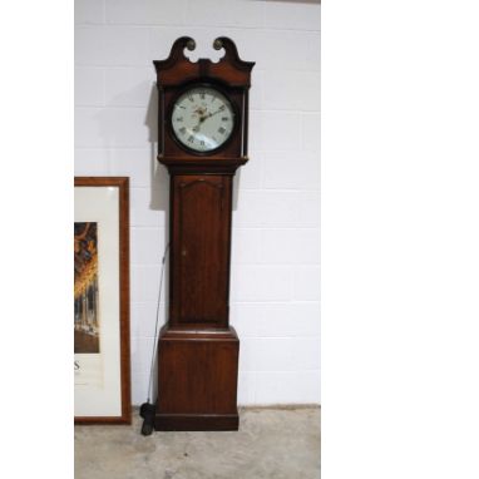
dist the wooden plinth base at (x=197, y=380) to the picture glass at (x=97, y=302): 2.4 ft.
the round painted dial at (x=202, y=118) camera range: 7.7 ft.
distance from camera to the picture glass: 8.6 ft.
the oak clock case camera range: 7.9 ft.
estimated 3D distance, the oak clock case at (x=200, y=232) to the round painted dial at (x=202, y=118): 2.0 ft.
